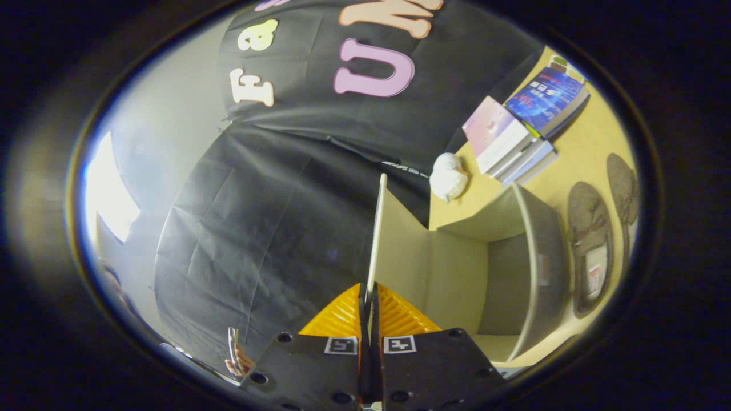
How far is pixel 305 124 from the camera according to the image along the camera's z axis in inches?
34.24

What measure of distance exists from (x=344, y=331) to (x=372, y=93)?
2.871ft

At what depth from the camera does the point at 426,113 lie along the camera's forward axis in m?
0.688

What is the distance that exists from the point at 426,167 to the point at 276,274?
3.154ft

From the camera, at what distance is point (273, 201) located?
2.560ft

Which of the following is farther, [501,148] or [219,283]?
[219,283]

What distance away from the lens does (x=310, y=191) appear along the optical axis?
826mm

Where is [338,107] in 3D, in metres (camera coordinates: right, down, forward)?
(-0.149, -0.575, 0.749)

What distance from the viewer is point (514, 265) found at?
0.270 metres

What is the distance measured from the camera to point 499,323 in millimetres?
232

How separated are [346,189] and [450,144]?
0.574 m

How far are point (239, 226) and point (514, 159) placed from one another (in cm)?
100.6

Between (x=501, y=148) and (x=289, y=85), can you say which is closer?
(x=501, y=148)

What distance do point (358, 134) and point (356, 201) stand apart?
404mm

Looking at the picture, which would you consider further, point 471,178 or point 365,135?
point 365,135

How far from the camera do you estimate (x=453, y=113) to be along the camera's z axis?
644 mm

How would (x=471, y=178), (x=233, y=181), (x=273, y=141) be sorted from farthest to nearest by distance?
1. (x=273, y=141)
2. (x=233, y=181)
3. (x=471, y=178)

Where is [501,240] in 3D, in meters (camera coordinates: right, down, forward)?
(0.277, 0.065, 0.322)

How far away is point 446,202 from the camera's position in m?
0.591

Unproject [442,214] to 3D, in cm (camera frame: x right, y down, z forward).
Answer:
(28.3, 0.8, 70.2)

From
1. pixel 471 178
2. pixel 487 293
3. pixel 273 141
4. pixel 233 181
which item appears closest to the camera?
pixel 487 293

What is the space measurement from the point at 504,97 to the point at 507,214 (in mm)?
683

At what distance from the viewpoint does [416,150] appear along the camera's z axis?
89.1 centimetres
